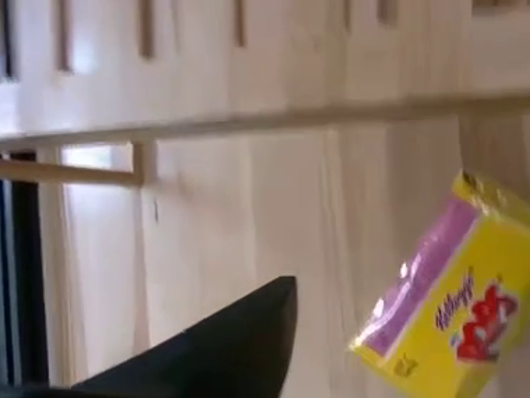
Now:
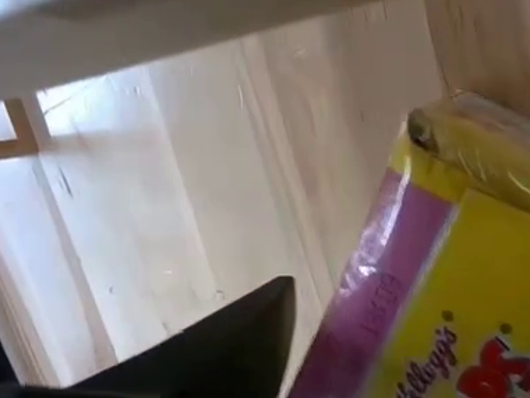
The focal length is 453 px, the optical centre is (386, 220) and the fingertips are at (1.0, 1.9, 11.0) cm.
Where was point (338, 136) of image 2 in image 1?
[380, 206]
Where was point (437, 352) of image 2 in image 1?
[463, 290]
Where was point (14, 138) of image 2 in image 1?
[130, 172]
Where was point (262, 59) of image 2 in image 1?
[337, 149]
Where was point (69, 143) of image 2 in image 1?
[170, 184]
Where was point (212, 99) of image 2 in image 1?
[294, 170]
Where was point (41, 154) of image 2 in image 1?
[143, 187]
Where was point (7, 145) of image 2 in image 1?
[121, 175]
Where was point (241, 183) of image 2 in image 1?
[300, 231]
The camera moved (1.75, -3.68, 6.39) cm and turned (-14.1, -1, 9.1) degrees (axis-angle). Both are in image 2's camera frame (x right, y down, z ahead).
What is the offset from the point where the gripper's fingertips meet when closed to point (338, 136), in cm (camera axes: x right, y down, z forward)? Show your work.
Match in image 1: (380, 206)
Lens distortion: small
Corrected for the turn = (380, 206) rotated by (14.1, 1, -9.1) degrees = (377, 92)
Parallax in y = 92 - 136 = -44 px
Pixels from centre = 92 - 220 = -128 px
Depth = (focal length * move down - pixels from centre * move ahead) / parallax = (453 * (-3.68) - (-128) * 6.39) / (-44) = (-1667.04 - (-817.92)) / (-44) = -849.12 / (-44) = 19.3 cm
Right of the camera = (x - centre x) * depth / focal length = (338 - 386) * 19.3 / 453 = -2.0 cm
Down from the camera = (y - centre y) * depth / focal length = (136 - 220) * 19.3 / 453 = -3.6 cm
Offset = (right, down, depth) - fingertips = (-2.0, -3.6, 19.3) - (1.0, 1.9, 11.0) = (-3.0, -5.5, 8.3) cm
Between the fingers? no
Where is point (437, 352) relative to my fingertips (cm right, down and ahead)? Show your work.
Match in image 1: (463, 290)
Lens distortion: small
Corrected for the turn = (463, 290) rotated by (14.1, 1, -9.1) degrees = (472, 165)
Parallax in y = 165 - 352 = -187 px
Pixels from centre = 165 - 220 = -55 px
Depth = (focal length * move down - pixels from centre * move ahead) / parallax = (453 * (-3.68) - (-55) * 6.39) / (-187) = (-1667.04 - (-351.45)) / (-187) = -1315.59 / (-187) = 7.0 cm
Right of the camera = (x - centre x) * depth / focal length = (437 - 386) * 7.0 / 453 = 0.8 cm
Down from the camera = (y - centre y) * depth / focal length = (352 - 220) * 7.0 / 453 = 2.0 cm
Offset = (right, down, depth) - fingertips = (0.8, 2.0, 7.0) - (1.0, 1.9, 11.0) = (-0.2, 0.1, -4.0) cm
Between the fingers? maybe
